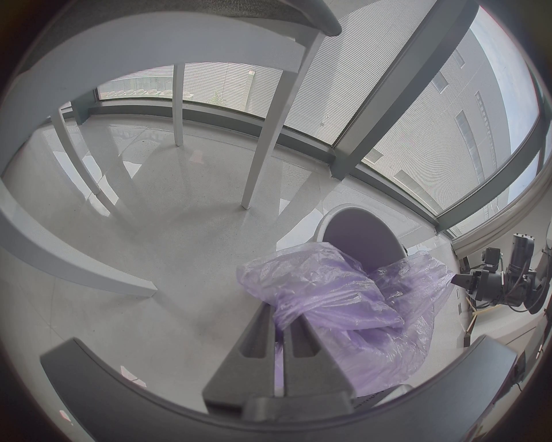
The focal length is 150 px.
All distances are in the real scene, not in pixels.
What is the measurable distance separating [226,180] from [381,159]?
82.0 centimetres

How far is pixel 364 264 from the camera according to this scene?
26.7 centimetres

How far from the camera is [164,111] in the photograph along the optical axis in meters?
0.464

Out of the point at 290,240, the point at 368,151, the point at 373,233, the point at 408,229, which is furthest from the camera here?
the point at 408,229

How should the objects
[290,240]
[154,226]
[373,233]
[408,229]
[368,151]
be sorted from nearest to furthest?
[373,233] < [154,226] < [290,240] < [368,151] < [408,229]

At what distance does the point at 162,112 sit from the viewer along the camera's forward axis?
0.468m

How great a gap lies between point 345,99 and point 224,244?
2.319 feet

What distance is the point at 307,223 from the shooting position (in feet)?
1.570

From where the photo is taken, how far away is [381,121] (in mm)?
399

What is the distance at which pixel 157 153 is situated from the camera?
0.397 m

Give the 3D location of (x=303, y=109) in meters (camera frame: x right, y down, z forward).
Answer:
(0.115, -0.480, 0.536)

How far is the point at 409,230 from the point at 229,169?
1.083m

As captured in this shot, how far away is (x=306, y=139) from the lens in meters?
0.627

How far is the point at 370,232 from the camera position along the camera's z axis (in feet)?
0.832

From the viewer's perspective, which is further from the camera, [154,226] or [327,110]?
[327,110]

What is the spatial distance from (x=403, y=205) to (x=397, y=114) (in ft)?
2.552

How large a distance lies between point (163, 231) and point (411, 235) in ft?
4.019

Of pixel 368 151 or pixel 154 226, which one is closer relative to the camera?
pixel 154 226

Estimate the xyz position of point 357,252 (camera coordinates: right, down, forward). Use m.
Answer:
(0.165, 0.062, 0.278)

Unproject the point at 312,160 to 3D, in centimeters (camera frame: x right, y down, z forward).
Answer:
(17.4, -29.0, 66.6)

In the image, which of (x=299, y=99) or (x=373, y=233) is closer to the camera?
(x=373, y=233)

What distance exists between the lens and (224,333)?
0.859 ft

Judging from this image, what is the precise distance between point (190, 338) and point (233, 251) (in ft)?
0.731
